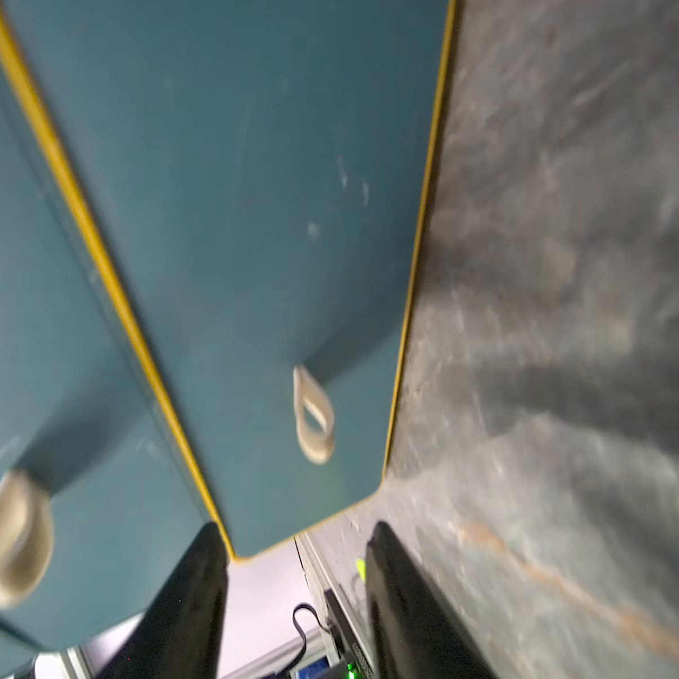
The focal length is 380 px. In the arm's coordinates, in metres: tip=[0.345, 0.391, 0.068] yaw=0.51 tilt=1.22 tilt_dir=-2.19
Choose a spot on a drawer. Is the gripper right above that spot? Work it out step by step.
Drawer: pixel (245, 121)
Going straight down, the gripper lands at: (473, 463)
Gap right in the picture ≈ -0.046 m
Gap up in the picture ≈ 0.076 m
Picture right, in the arm's axes = (cos(yaw), sin(yaw)) = (cos(0.51), sin(0.51)) = (0.873, 0.488)
Picture up, in the arm's axes = (-sin(yaw), cos(yaw)) = (-0.488, 0.873)
Move = gap right · picture right + gap up · picture up = -0.046 · (0.873, 0.488) + 0.076 · (-0.488, 0.873) = (-0.077, 0.044) m
New position = tip + move = (0.345, 0.391) + (-0.077, 0.044) = (0.268, 0.435) m
Distance to move = √((-0.077)² + 0.044²) = 0.089 m
Lined up (within 0.02 m)? 0.089 ≥ 0.02, so no
